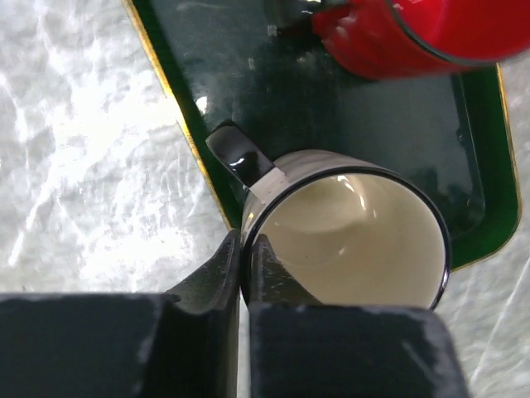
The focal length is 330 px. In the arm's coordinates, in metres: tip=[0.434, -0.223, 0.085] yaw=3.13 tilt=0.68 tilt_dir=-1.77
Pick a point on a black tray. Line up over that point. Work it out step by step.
Black tray: pixel (436, 128)
Where the gripper would land: (242, 208)
Gap right in the picture ~ 0.128 m
Gap up in the picture ~ 0.050 m
Picture right, in the arm's axes = (cos(yaw), sin(yaw)) = (cos(3.13), sin(3.13)) = (-1.000, 0.012)
Picture up, in the arm's axes = (-sin(yaw), cos(yaw)) = (-0.012, -1.000)
Move = gap right * picture right + gap up * picture up = 0.128 * (-1.000, 0.012) + 0.050 * (-0.012, -1.000) = (-0.129, -0.048) m
New position = tip + move = (0.434, -0.223) + (-0.129, -0.048) = (0.305, -0.271) m
Length of the move = sqrt((-0.129)**2 + (-0.048)**2) = 0.138 m
Lined up already (within 0.02 m)? 0.138 >= 0.02, so no
